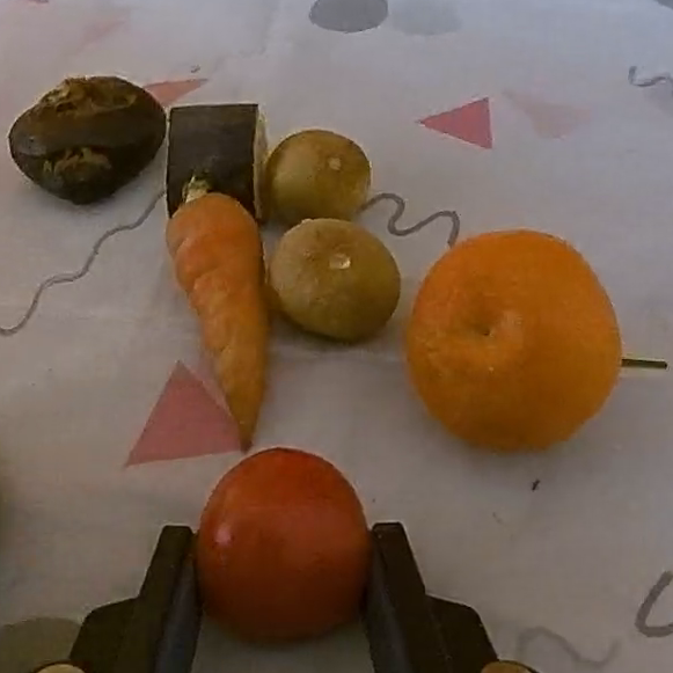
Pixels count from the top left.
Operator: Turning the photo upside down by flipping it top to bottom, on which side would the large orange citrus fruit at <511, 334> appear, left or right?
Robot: Right
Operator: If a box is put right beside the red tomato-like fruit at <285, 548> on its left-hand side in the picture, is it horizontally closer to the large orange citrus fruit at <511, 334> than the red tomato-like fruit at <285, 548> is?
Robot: No
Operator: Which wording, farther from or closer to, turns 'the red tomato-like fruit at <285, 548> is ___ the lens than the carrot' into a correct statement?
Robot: Closer to
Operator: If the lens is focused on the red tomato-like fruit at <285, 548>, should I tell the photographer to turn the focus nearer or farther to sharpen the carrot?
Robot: Farther
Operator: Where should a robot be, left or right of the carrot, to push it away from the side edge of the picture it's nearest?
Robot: Left
